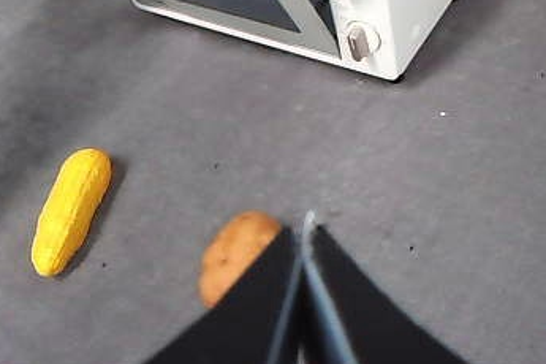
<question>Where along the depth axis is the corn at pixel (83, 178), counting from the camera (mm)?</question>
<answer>679 millimetres</answer>
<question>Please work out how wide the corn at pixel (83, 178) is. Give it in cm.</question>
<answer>4.3 centimetres</answer>
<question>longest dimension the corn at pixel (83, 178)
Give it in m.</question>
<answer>0.130 metres</answer>
